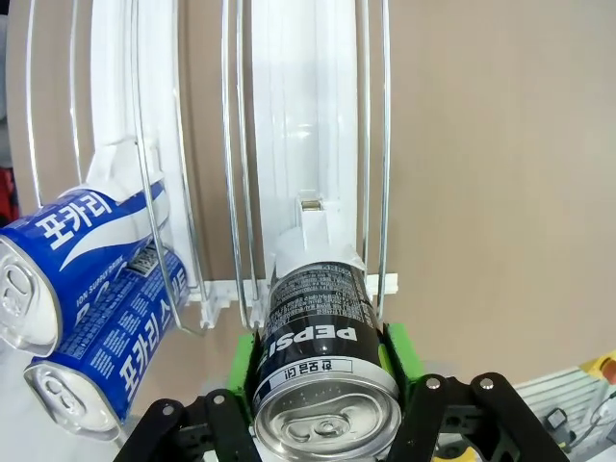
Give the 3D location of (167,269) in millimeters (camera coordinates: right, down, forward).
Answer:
(-94, 13, 210)

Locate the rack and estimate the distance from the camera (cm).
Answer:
[308, 116], 20.8 cm

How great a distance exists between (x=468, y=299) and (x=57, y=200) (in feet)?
0.963

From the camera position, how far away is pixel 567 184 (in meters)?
0.238

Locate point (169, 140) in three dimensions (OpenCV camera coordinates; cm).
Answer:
(-9.5, -7.2, 20.7)

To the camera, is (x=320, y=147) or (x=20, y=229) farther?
(x=320, y=147)

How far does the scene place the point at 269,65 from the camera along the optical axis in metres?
0.195

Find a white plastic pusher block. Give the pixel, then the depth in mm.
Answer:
(318, 232), 187 mm

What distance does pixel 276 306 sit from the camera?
0.479ft

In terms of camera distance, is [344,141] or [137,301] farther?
[344,141]

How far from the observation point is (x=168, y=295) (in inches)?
7.75

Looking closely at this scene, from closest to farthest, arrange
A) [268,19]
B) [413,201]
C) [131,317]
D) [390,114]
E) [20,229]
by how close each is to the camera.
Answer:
[20,229] → [131,317] → [268,19] → [390,114] → [413,201]

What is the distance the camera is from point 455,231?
0.815 feet

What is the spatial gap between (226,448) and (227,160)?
18.0 centimetres

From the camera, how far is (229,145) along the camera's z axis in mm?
215

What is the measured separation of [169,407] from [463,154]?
232mm

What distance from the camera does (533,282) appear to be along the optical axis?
0.888 ft

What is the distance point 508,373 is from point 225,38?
1.284ft

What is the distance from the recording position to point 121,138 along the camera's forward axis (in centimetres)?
20.4

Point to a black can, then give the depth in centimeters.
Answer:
(314, 318), 12.7 centimeters
